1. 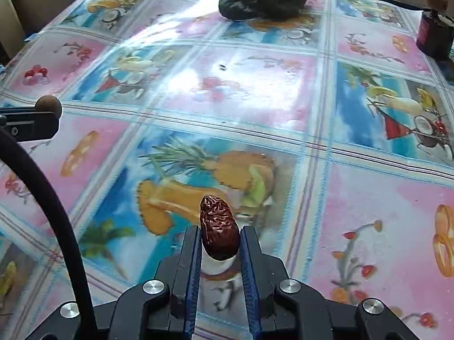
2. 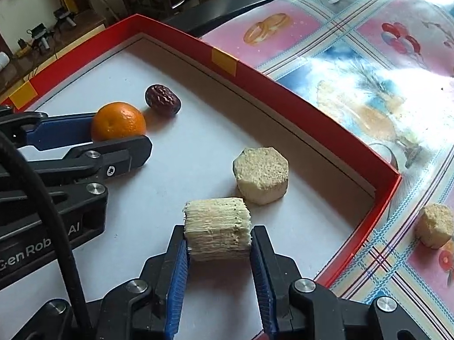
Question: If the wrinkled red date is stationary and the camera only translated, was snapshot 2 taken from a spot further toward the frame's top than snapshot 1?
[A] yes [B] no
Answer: [B]

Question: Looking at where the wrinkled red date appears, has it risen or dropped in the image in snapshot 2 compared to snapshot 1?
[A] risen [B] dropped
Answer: [A]

